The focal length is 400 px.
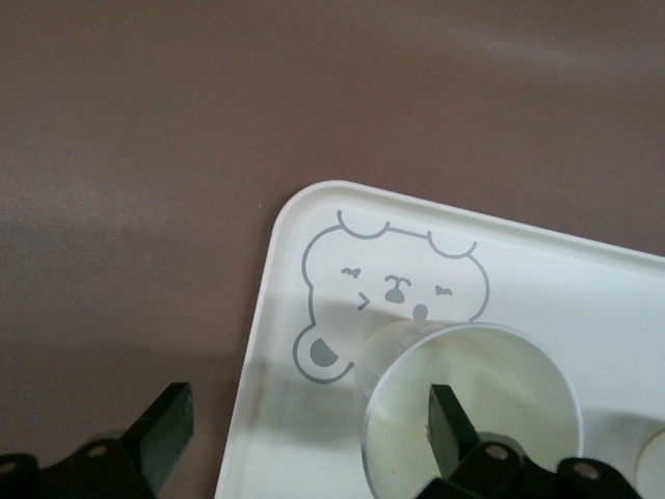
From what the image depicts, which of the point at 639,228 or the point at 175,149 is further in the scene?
the point at 639,228

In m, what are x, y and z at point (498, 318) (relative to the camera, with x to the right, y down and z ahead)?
(0.089, 0.035, 0.220)

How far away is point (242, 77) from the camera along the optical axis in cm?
21.2

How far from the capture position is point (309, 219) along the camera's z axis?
20.9 cm

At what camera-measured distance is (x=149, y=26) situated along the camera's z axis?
20.8 cm

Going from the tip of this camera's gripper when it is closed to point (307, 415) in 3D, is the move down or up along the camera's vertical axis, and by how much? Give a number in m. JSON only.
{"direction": "down", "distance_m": 0.021}

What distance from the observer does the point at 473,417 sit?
7.93 inches

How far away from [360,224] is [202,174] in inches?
3.39

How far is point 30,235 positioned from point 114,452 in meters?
0.15

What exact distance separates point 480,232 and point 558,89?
0.10m

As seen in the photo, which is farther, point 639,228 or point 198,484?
point 639,228

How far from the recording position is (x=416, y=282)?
8.46 inches

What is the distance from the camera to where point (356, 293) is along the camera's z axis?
0.693 ft

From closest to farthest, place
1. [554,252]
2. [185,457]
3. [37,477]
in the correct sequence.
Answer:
1. [37,477]
2. [185,457]
3. [554,252]

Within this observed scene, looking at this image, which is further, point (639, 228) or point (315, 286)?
point (639, 228)

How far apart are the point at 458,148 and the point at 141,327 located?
0.635ft

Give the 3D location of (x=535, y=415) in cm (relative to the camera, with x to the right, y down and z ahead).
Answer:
(8.5, 6.8, 16.9)

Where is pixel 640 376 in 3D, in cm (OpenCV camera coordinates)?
(17.4, 7.0, 22.8)

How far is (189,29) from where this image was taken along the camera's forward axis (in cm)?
21.0

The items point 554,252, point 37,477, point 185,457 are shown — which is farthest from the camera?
point 554,252

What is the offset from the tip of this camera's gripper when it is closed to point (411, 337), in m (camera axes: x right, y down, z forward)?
(0.045, -0.024, 0.019)

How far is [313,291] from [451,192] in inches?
3.68

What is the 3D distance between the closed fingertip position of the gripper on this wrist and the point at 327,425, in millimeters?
51

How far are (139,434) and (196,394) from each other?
0.09 metres

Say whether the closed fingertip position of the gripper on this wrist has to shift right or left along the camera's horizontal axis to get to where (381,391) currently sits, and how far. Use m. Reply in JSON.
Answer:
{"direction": "right", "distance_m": 0.034}

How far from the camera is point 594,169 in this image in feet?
0.76

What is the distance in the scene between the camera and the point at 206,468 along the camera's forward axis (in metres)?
0.20
